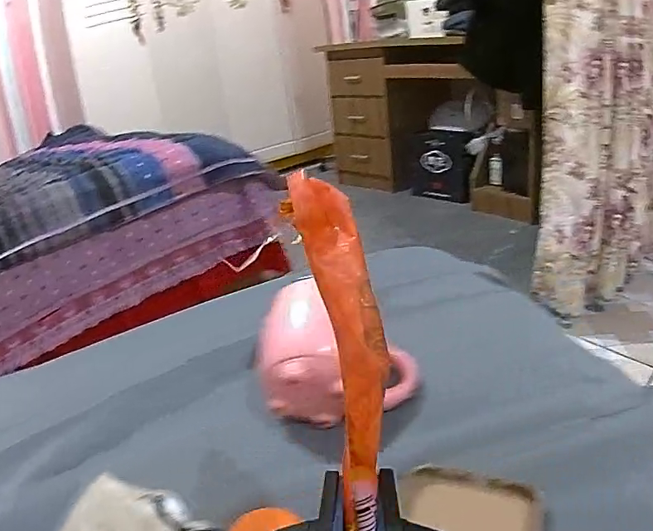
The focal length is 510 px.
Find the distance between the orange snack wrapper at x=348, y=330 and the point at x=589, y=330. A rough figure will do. approx. 1.3 metres
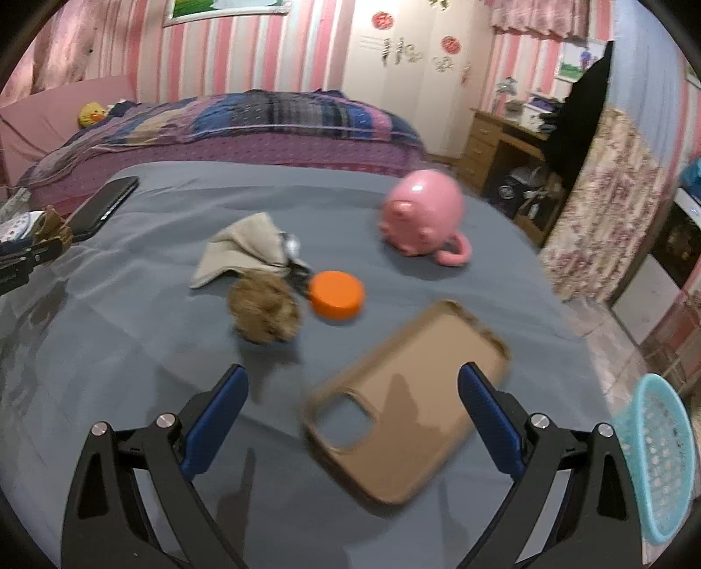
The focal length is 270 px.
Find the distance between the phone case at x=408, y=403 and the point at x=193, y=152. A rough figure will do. approx. 1.1 metres
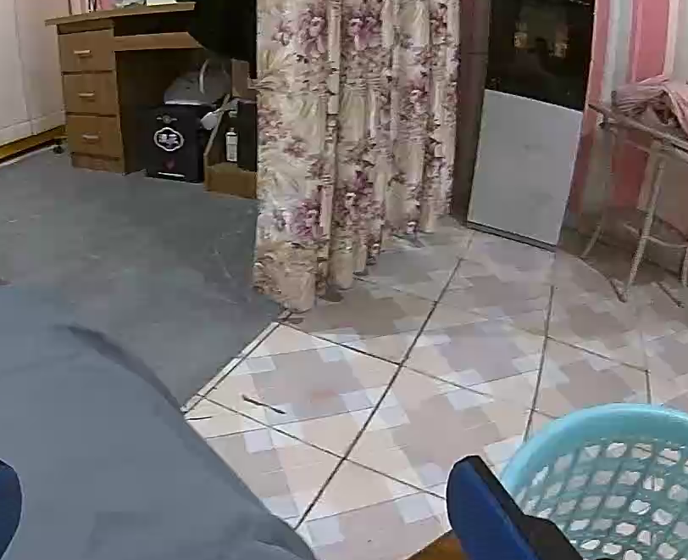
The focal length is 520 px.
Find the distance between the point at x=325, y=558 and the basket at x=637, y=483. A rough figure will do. approx. 0.5 metres
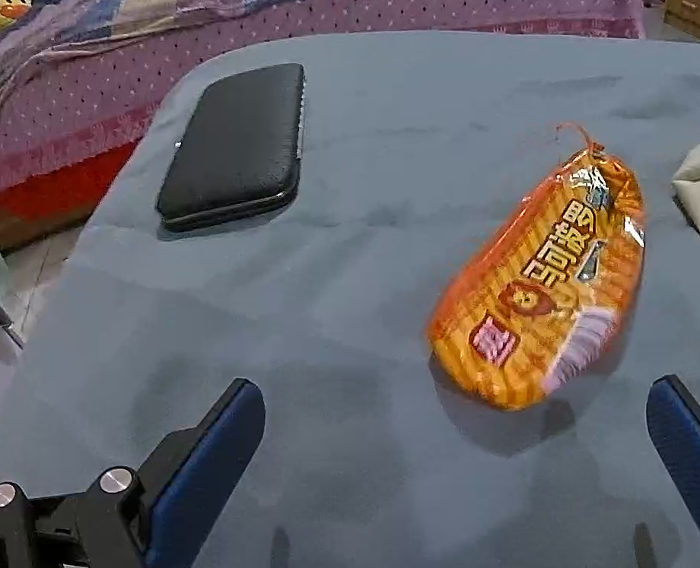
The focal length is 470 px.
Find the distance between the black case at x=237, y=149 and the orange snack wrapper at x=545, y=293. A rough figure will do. approx. 0.2 metres
